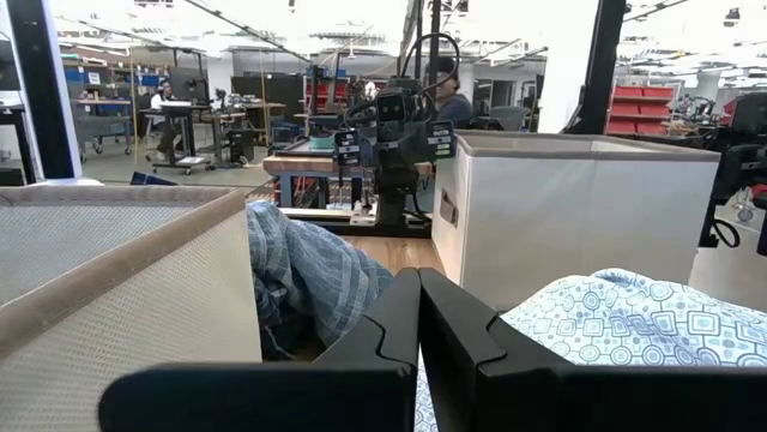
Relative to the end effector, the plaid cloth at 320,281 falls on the left.
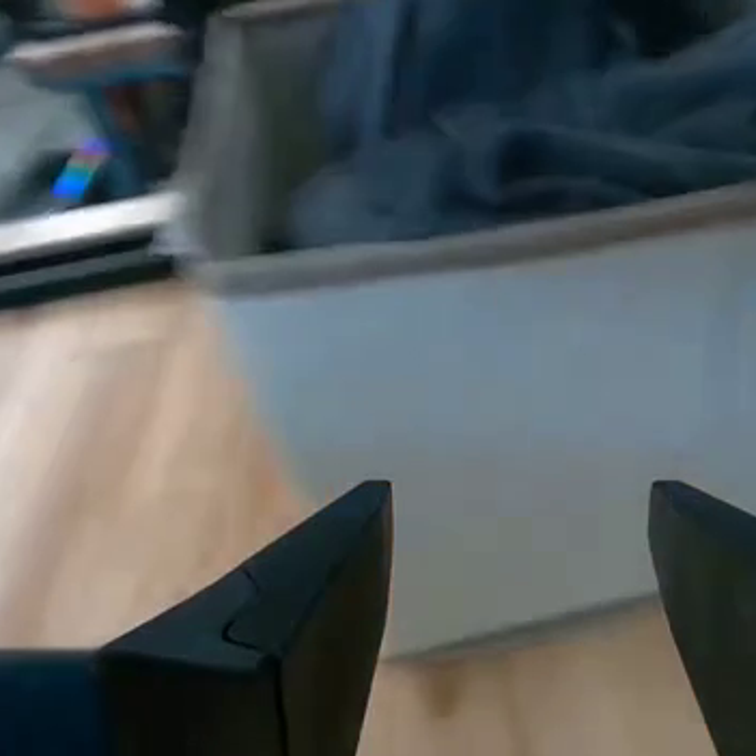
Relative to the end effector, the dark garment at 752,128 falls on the right.
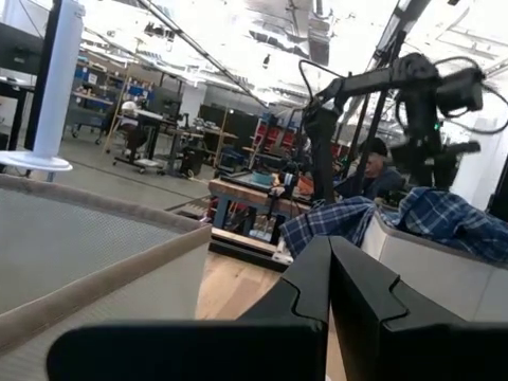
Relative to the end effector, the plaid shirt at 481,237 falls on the right.
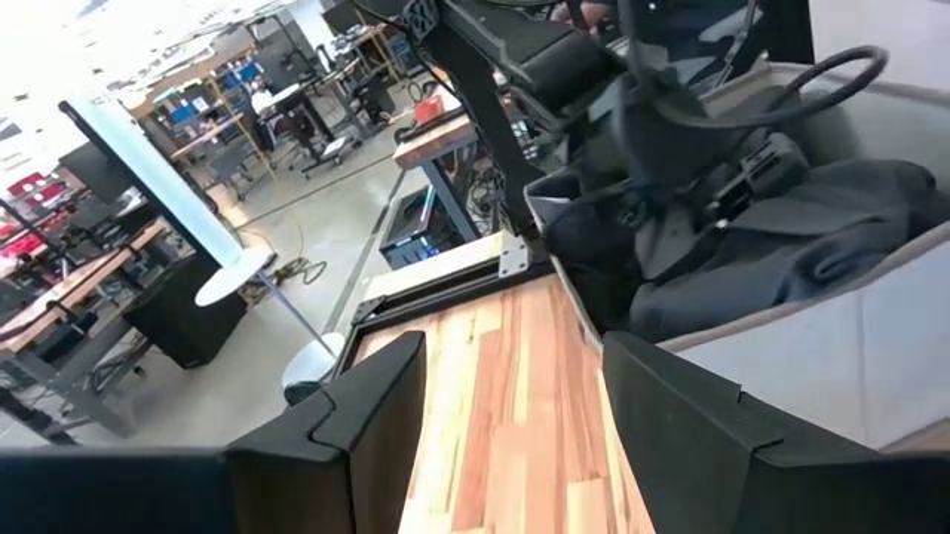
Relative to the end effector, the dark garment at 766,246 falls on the right.
